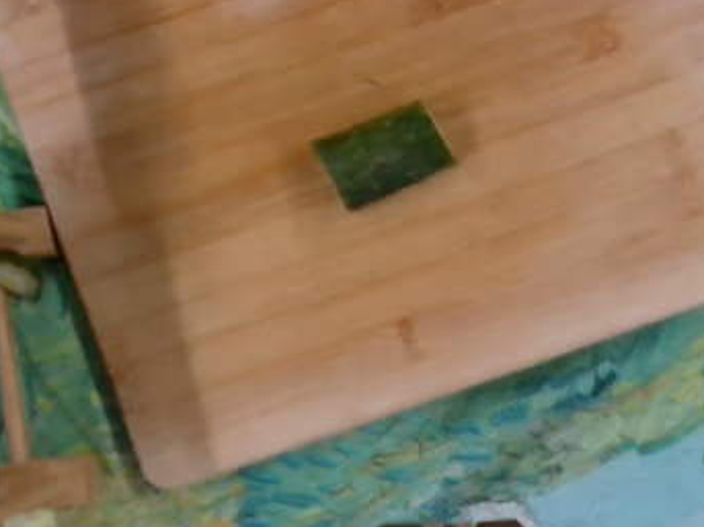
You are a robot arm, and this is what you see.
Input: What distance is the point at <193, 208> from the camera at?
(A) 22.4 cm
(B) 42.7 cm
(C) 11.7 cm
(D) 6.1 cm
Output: B
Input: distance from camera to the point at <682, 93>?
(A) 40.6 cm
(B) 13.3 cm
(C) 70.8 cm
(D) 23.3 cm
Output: A
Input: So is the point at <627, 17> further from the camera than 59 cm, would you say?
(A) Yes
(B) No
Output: B
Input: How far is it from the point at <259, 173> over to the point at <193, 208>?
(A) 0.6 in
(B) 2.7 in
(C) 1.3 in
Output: C
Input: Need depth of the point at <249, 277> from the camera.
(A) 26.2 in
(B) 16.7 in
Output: B
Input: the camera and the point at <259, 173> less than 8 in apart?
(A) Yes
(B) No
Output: B
